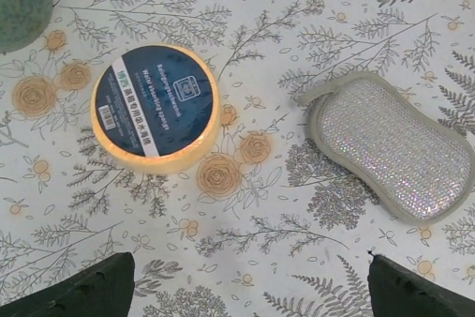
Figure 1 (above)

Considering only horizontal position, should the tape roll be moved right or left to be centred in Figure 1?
right

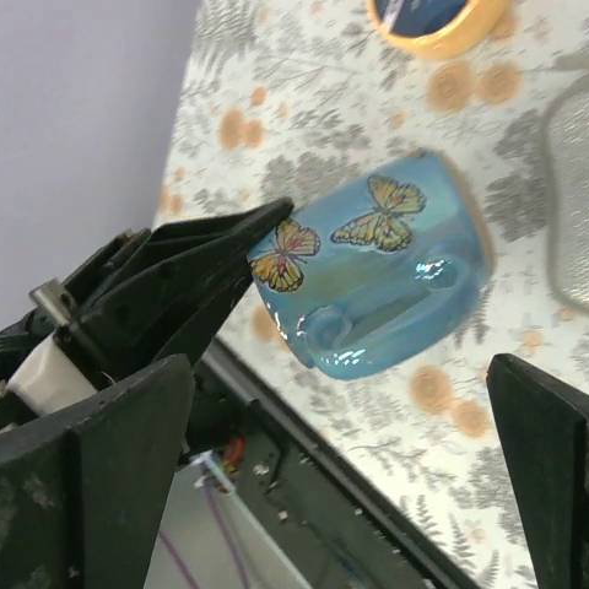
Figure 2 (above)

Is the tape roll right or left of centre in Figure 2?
right

